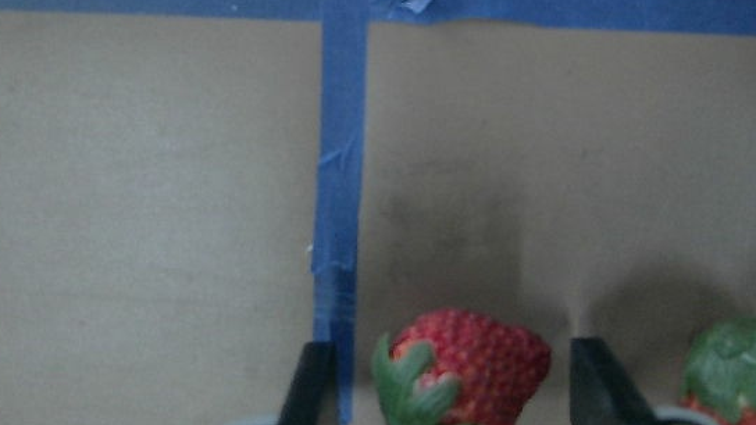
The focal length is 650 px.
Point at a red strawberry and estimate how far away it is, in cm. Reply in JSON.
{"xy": [459, 375], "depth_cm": 12.7}
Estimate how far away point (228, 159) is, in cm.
14.7
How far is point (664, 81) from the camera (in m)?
0.141
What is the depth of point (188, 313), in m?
0.155
